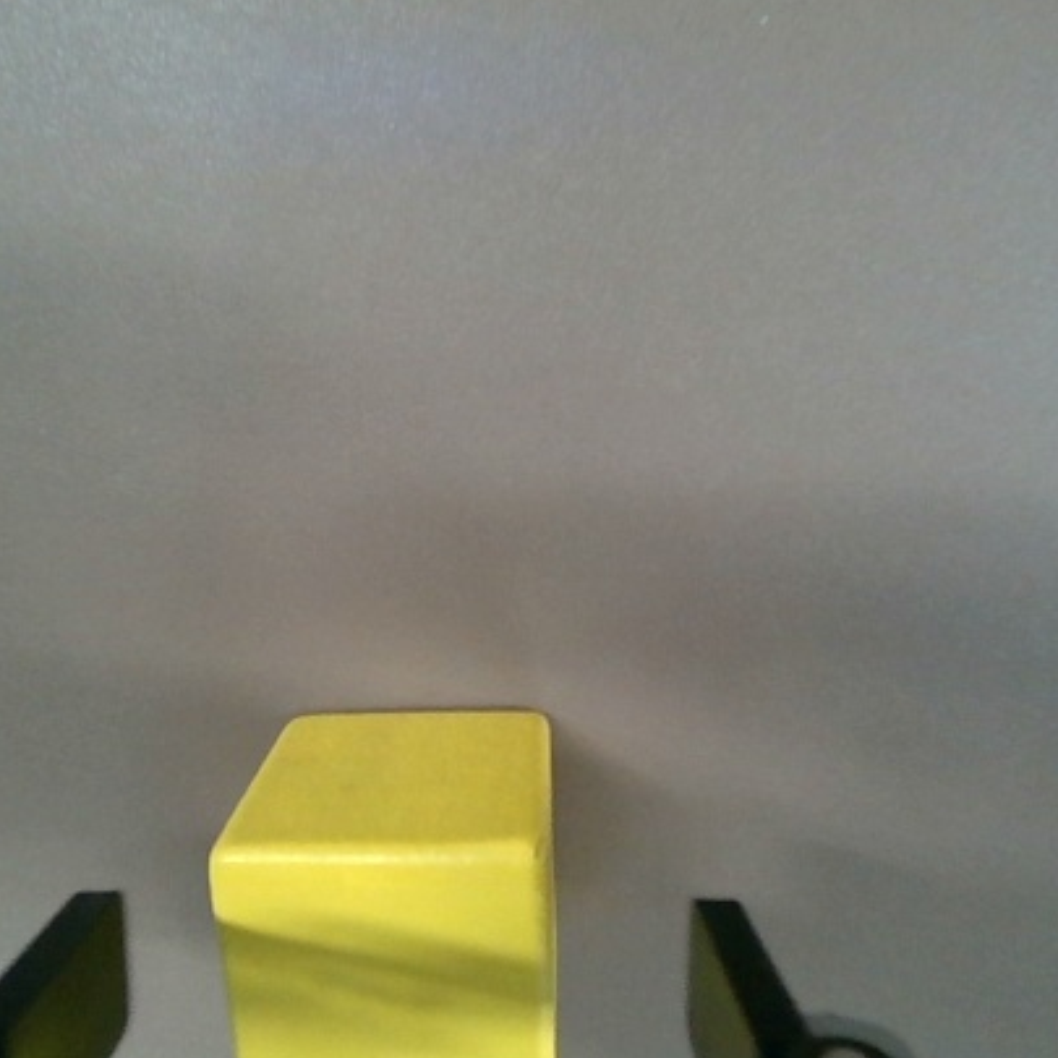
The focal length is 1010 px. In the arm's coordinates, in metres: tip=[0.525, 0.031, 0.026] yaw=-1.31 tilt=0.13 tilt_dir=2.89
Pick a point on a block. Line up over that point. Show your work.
Block: at (400, 933)
Going straight down, the gripper lands at: (418, 928)
Error right in the picture ≈ 0.000 m
Error up in the picture ≈ 0.010 m
Picture right, in the arm's axes = (cos(yaw), sin(yaw)) = (cos(-1.31), sin(-1.31)) = (0.258, -0.966)
Picture up, in the arm's axes = (-sin(yaw), cos(yaw)) = (0.966, 0.258)
Move = error right × picture right + error up × picture up = 0.000 × (0.258, -0.966) + 0.010 × (0.966, 0.258) = (0.010, 0.003) m
Goal = tip + move = (0.525, 0.031) + (0.010, 0.003) = (0.535, 0.034) m
Distance to move = √(0.010² + 0.003²) = 0.010 m
Lined up before moving (within 0.02 m)? 0.010 < 0.02, so yes
